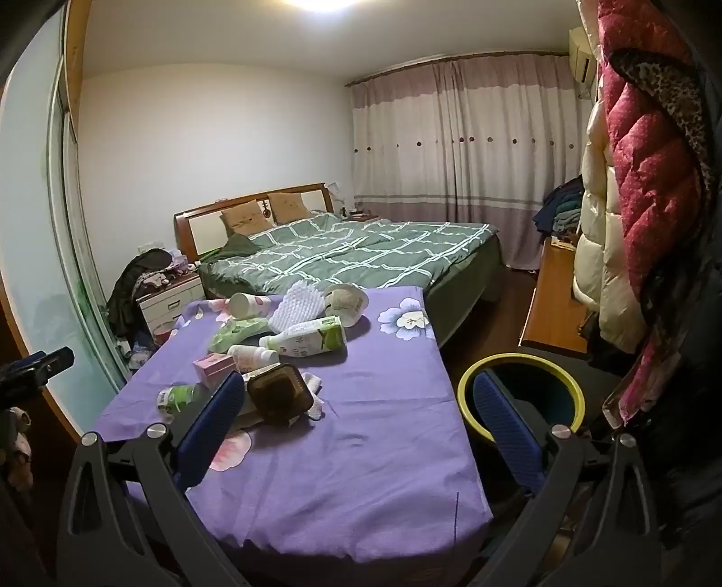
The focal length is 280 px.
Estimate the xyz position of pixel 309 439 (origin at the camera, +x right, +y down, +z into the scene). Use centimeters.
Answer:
(-6.0, 17.7, 30.6)

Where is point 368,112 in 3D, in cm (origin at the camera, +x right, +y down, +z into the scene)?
(14.4, -247.9, 316.8)

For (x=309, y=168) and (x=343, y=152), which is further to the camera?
(x=343, y=152)

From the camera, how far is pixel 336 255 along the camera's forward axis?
1.698 metres

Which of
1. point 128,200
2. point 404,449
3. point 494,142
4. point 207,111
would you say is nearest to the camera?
point 404,449

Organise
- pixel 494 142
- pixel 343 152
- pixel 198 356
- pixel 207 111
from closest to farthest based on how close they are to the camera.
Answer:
pixel 198 356
pixel 207 111
pixel 494 142
pixel 343 152

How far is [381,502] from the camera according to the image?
0.710 feet

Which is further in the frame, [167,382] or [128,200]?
[128,200]

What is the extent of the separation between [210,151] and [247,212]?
0.762 m

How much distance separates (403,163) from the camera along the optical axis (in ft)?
10.449

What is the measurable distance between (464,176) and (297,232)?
1.949m

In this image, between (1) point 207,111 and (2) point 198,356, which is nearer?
(2) point 198,356

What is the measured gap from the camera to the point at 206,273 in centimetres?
193.4

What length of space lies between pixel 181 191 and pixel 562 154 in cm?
378.3

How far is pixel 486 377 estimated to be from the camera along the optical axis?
0.101m

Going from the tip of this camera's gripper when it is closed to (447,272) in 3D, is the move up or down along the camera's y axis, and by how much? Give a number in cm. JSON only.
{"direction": "up", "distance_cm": 15.1}

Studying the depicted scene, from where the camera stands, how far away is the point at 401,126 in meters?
2.991

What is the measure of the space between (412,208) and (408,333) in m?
3.100

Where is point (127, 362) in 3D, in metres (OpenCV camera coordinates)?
(-1.778, 0.518, 1.539)

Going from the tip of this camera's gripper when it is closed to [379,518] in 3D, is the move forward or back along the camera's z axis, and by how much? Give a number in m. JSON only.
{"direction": "forward", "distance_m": 0.071}

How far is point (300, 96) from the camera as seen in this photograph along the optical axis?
2744 millimetres

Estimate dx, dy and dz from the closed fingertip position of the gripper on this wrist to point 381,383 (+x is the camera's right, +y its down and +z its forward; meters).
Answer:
(0.034, 0.092, 0.264)

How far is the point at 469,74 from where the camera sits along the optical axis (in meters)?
2.183

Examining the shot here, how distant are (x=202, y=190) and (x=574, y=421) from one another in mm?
2900

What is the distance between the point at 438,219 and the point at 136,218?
321.2 centimetres

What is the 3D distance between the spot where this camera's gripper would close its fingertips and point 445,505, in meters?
0.199

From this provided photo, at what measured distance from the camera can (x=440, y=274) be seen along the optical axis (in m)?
1.286
